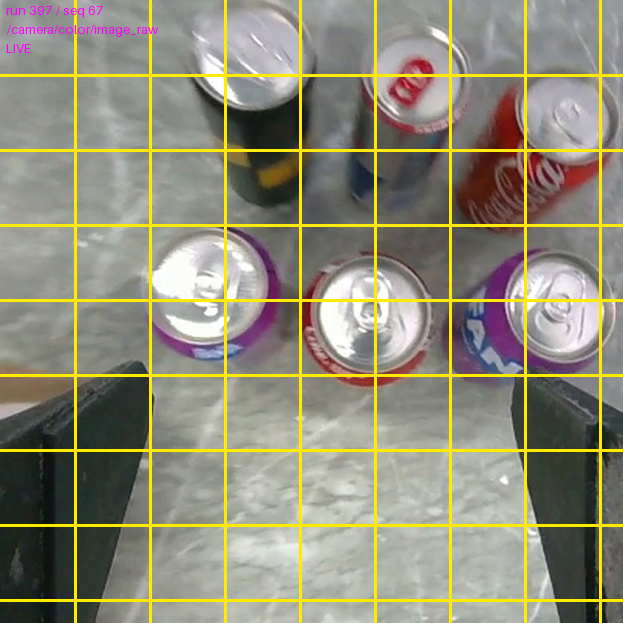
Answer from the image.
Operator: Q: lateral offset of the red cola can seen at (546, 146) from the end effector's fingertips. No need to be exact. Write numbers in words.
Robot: right ten centimetres
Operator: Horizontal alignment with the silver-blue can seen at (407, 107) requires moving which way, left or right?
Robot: right
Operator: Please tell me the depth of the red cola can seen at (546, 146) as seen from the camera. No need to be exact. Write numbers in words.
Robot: thirty centimetres
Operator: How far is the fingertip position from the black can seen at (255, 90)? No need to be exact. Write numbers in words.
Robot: sixteen centimetres
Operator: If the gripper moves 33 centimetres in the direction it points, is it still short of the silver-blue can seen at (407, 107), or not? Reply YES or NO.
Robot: NO
